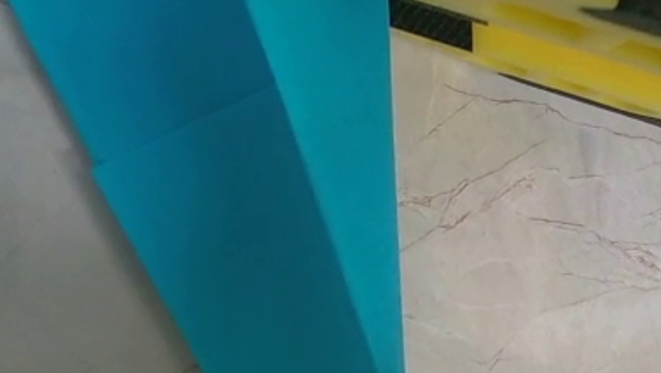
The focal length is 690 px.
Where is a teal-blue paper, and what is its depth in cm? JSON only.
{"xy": [217, 72], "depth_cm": 8.1}
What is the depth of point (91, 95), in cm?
8.6
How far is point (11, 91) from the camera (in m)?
0.087
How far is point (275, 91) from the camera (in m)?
0.080
